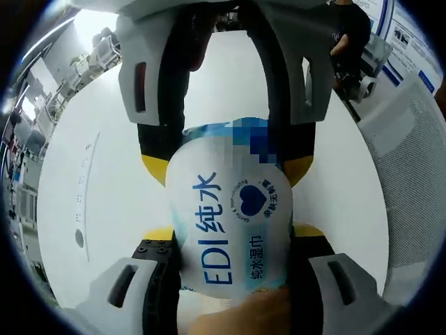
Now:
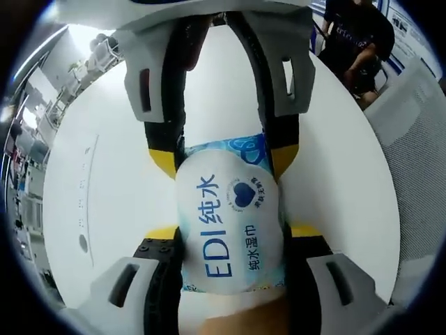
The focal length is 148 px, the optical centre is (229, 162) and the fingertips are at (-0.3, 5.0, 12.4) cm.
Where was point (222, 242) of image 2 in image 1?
[223, 252]
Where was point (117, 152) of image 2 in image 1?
[114, 153]
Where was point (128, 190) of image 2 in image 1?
[126, 192]
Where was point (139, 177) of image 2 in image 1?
[137, 180]
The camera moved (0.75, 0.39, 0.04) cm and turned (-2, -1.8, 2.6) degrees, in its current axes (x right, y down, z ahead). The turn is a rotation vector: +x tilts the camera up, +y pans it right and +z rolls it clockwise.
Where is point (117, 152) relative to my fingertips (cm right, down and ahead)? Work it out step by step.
Match in image 1: (114, 153)
Lens distortion: too large to triangulate
Depth by eye ~ 20.5 cm
Right of the camera ~ -19.8 cm
Down from the camera ~ -1.7 cm
Offset = (right, down, depth) - fingertips = (-19.8, -1.7, 20.5) - (-0.3, 5.0, 12.4) = (-19.5, -6.7, 8.1) cm
Would the fingertips close on that exact spot? no
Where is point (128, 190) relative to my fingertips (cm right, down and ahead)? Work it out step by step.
Match in image 1: (126, 192)
Lens distortion: too large to triangulate
Depth by eye ~ 17.7 cm
Right of the camera ~ -14.8 cm
Down from the camera ~ 4.2 cm
Offset = (right, down, depth) - fingertips = (-14.8, 4.2, 17.7) - (-0.3, 5.0, 12.4) = (-14.5, -0.8, 5.3) cm
Would the fingertips close on that exact spot? no
